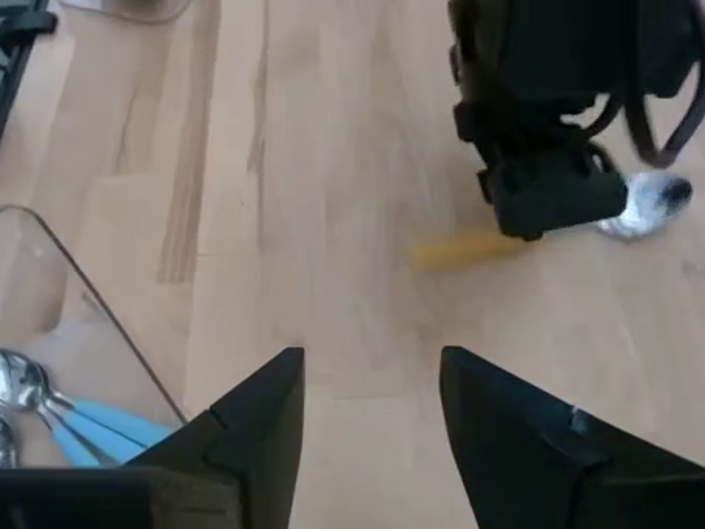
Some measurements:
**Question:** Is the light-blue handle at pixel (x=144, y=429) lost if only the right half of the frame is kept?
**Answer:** Yes

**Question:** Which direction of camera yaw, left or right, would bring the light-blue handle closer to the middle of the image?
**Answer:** Left

